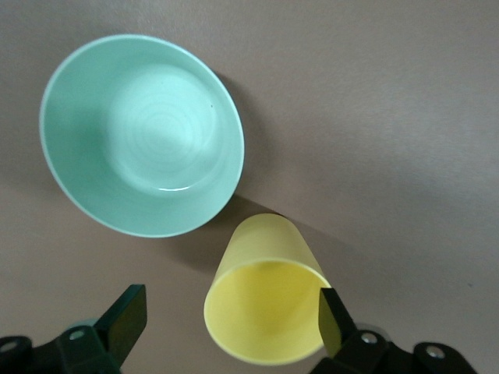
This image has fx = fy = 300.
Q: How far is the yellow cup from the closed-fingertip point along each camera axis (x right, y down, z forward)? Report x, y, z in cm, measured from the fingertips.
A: (1.8, 1.6, 5.4)
